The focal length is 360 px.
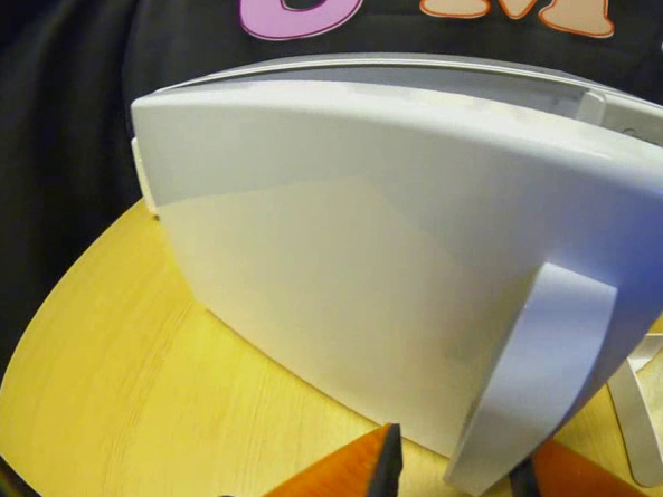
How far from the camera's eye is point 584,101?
177 mm

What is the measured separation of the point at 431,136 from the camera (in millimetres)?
78

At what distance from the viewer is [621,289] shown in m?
0.063

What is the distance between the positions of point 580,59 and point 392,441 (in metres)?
0.695

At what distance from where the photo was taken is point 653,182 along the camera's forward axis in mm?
48

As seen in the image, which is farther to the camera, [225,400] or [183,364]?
[183,364]

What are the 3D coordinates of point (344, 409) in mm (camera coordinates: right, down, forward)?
(3, 141, 256)

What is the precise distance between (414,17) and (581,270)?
2.058 ft

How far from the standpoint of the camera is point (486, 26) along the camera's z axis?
1.506 feet

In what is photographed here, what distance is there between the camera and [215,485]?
0.207 m

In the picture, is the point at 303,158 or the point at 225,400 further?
the point at 225,400

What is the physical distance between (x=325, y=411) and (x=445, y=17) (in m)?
0.655

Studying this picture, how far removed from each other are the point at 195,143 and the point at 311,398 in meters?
0.224

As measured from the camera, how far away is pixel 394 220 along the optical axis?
0.332 ft

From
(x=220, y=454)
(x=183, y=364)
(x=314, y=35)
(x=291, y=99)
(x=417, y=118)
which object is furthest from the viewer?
(x=314, y=35)

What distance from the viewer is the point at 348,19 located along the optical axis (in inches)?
20.77

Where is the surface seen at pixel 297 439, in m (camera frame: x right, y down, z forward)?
(-0.037, 0.161, 0.239)

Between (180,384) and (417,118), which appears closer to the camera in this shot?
(417,118)

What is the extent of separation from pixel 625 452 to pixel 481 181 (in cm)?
29.0

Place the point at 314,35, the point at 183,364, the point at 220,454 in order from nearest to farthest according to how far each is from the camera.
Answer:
the point at 220,454 < the point at 183,364 < the point at 314,35

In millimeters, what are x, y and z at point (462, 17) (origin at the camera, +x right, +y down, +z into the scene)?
(170, -455, 460)

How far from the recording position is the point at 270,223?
151 millimetres

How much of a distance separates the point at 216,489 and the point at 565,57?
0.801 metres
